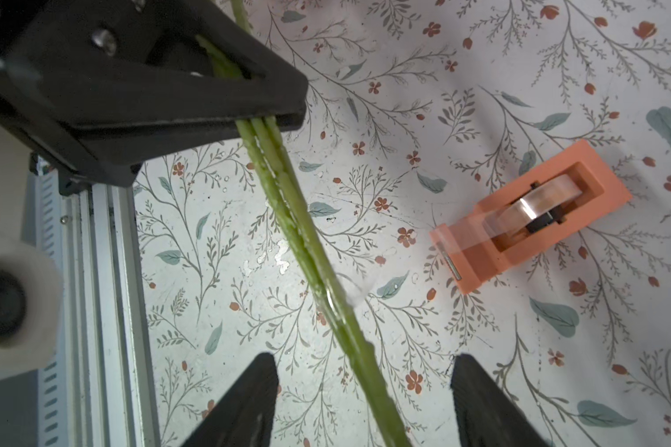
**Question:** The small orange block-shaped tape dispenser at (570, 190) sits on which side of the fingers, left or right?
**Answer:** right

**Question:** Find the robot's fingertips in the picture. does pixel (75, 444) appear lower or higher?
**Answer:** lower

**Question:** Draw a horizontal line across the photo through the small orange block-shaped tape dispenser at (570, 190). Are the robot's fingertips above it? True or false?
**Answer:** false

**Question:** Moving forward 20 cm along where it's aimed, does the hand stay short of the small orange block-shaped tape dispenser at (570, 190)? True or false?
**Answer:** false

